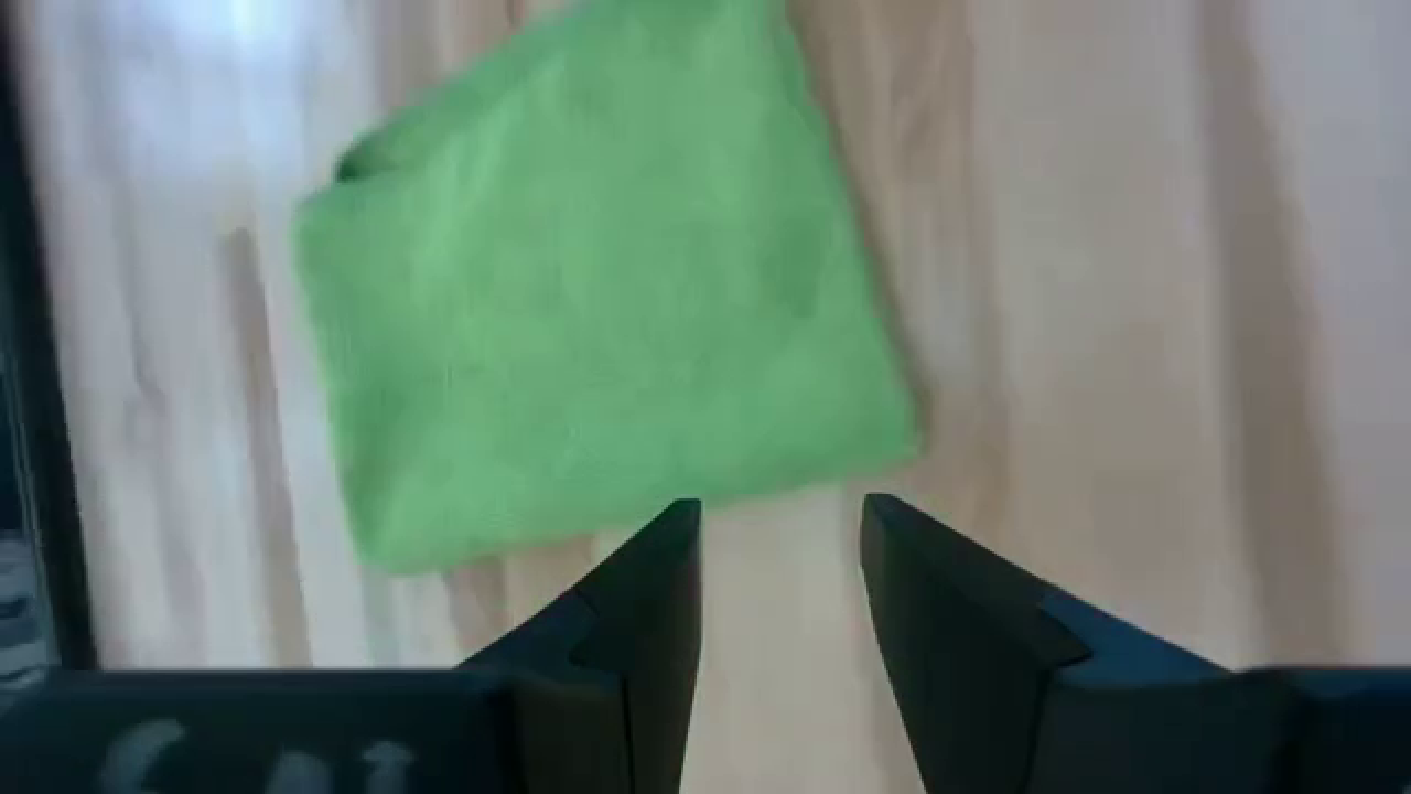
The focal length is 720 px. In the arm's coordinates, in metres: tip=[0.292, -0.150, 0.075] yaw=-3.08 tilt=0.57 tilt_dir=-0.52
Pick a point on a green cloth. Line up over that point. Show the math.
Green cloth: pixel (605, 345)
Spot straight below the gripper: (919, 457)
Gap right in the image ≈ -0.103 m
Gap up in the image ≈ 0.032 m
Image right, in the arm's axes = (cos(yaw), sin(yaw)) = (cos(-3.08), sin(-3.08)) = (-0.998, -0.062)
Image up, in the arm's axes = (-sin(yaw), cos(yaw)) = (0.062, -0.998)
Move = gap right × image right + gap up × image up = -0.103 × (-0.998, -0.062) + 0.032 × (0.062, -0.998) = (0.105, -0.026) m
New position = tip + move = (0.292, -0.150) + (0.105, -0.026) = (0.397, -0.176) m
Distance to move = √(0.105² + (-0.026)²) = 0.108 m
Lined up before moving (within 0.02 m)? 0.108 ≥ 0.02, so no
